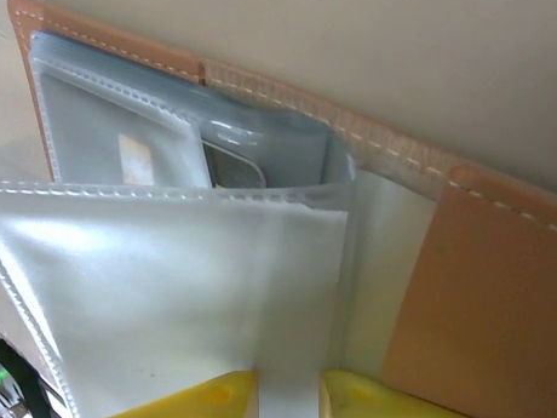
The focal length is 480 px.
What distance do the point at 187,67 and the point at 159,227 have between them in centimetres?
2.8

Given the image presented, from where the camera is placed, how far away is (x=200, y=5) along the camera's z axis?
0.251 feet

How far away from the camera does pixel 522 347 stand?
62mm

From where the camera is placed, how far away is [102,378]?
0.351 ft

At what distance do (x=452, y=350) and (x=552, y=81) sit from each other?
39 mm

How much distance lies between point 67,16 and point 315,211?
7.2 centimetres

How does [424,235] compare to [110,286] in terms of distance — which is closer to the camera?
[424,235]

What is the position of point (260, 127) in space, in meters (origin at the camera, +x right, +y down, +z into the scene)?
(-0.002, -0.011, 0.063)

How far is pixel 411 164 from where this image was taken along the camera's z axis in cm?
6.4

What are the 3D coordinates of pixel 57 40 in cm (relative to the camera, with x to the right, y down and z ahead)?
(-4.2, -3.2, 9.2)

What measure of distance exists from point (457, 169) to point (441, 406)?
0.039 m

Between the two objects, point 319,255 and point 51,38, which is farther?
point 51,38

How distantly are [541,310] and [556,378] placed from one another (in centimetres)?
1.0

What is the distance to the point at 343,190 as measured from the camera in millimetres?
65

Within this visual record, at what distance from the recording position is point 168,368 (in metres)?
0.097

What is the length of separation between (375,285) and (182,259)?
0.032m

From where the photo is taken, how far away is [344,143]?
67 millimetres

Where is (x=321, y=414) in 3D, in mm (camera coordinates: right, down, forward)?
(8, 39, 87)

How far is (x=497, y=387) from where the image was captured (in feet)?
0.219

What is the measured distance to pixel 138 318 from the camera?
3.58 inches

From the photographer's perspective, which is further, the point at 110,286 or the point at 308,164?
the point at 110,286
